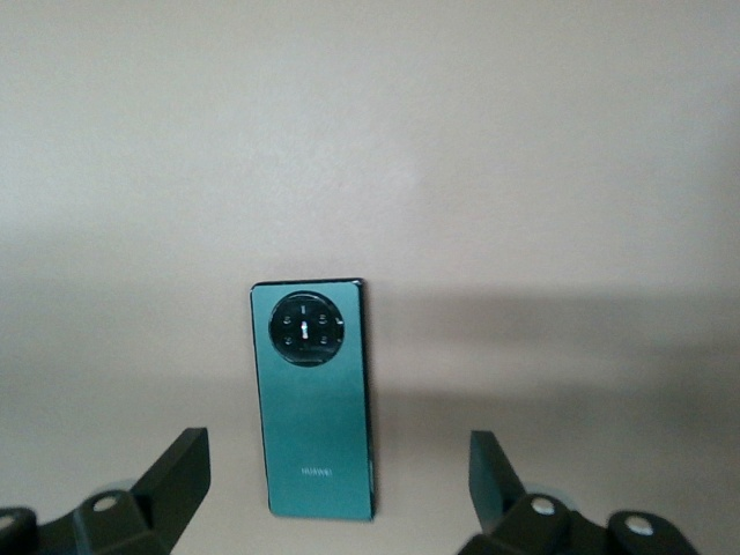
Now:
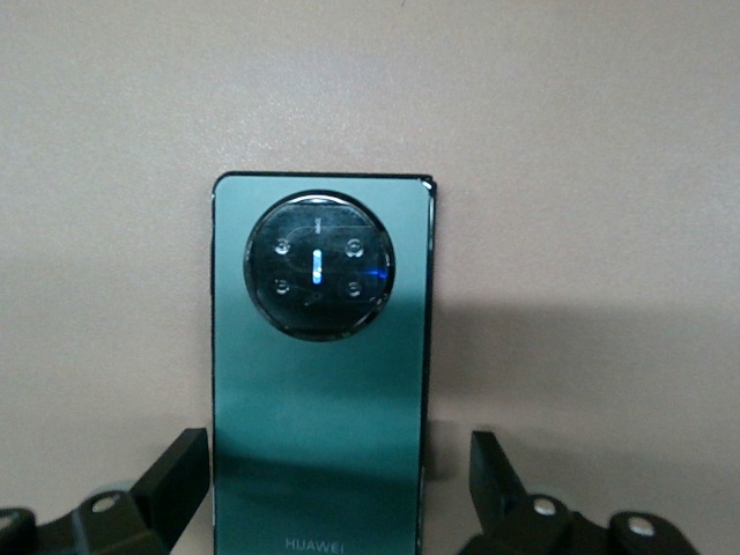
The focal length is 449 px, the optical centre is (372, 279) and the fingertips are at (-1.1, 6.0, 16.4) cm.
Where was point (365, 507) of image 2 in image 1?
[340, 449]
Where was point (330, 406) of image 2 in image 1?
[317, 398]
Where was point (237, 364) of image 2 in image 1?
[269, 380]
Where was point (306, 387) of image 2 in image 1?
[304, 389]
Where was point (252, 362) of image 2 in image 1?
[276, 378]
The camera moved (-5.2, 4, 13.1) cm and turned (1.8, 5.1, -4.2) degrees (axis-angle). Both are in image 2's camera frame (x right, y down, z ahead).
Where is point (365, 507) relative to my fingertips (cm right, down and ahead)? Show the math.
Match in image 1: (340, 449)
Lens distortion: small
Corrected for the turn = (340, 449) rotated by (-1.8, -5.1, 4.2) degrees = (286, 463)
Disparity in x = 286 - 365 = -79 px
Pixels from centre = 286 - 372 = -86 px
Depth = (focal length * move right - pixels from centre * move ahead) / disparity = (449 * (-5.2) - (-86) * 13.1) / (-79) = (-2334.8 - (-1126.6)) / (-79) = -1208.2 / (-79) = 15.3 cm
Right of the camera = (x - centre x) * depth / focal length = (365 - 372) * 15.3 / 449 = -0.2 cm
Down from the camera = (y - centre y) * depth / focal length = (507 - 279) * 15.3 / 449 = 7.8 cm
From the fingertips = (right, down, depth) - fingertips = (-0.2, 7.8, 15.3) - (-1.1, 6.0, 16.4) = (0.9, 1.8, -1.1) cm
Between the fingers? maybe
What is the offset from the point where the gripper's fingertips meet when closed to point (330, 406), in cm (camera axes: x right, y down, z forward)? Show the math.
Match in image 1: (317, 398)
Lens distortion: small
Corrected for the turn = (317, 398) rotated by (-1.8, -5.1, 4.2) degrees = (266, 409)
Disparity in x = 266 - 330 = -64 px
Pixels from centre = 266 - 372 = -106 px
Depth = (focal length * move right - pixels from centre * move ahead) / disparity = (449 * (-5.2) - (-106) * 13.1) / (-64) = (-2334.8 - (-1388.6)) / (-64) = -946.2 / (-64) = 14.8 cm
Right of the camera = (x - centre x) * depth / focal length = (330 - 372) * 14.8 / 449 = -1.4 cm
Down from the camera = (y - centre y) * depth / focal length = (406 - 279) * 14.8 / 449 = 4.2 cm
From the fingertips = (right, down, depth) - fingertips = (-1.4, 4.2, 14.8) - (-1.1, 6.0, 16.4) = (-0.3, -1.8, -1.6) cm
Between the fingers? no
